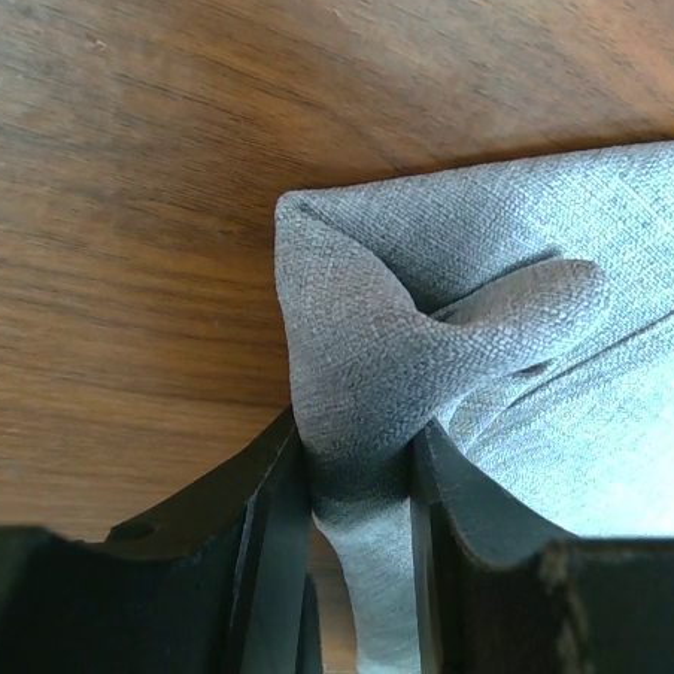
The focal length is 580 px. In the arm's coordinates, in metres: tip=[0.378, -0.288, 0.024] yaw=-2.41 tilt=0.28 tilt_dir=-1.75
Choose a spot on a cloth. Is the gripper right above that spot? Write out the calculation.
Cloth: at (625, 324)
Spot straight below the gripper: (362, 416)
Gap right in the image ≈ 0.074 m
Gap up in the image ≈ 0.015 m
Image right, in the arm's axes = (cos(yaw), sin(yaw)) = (cos(-2.41), sin(-2.41)) = (-0.744, -0.668)
Image up, in the arm's axes = (-sin(yaw), cos(yaw)) = (0.668, -0.744)
Move = gap right × image right + gap up × image up = 0.074 × (-0.744, -0.668) + 0.015 × (0.668, -0.744) = (-0.045, -0.061) m
Target = tip + move = (0.378, -0.288) + (-0.045, -0.061) = (0.333, -0.349) m
Length of the move = √((-0.045)² + (-0.061)²) = 0.076 m
Lined up (within 0.02 m)? 0.076 ≥ 0.02, so no
